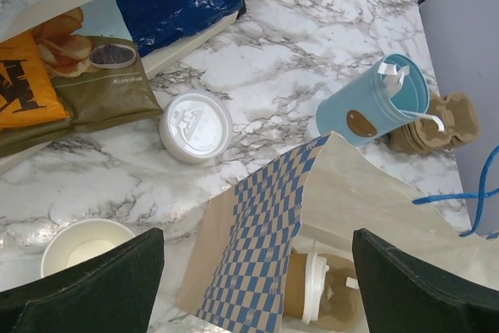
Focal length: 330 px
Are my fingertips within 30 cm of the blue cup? No.
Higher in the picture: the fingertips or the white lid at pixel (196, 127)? The white lid at pixel (196, 127).
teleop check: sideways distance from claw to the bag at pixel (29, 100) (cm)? Left by 23.6 cm.
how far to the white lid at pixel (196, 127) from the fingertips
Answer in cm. Roughly 32.8 cm.
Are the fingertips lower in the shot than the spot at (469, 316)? No.
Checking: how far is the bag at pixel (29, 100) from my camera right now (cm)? Roughly 32.6 cm.
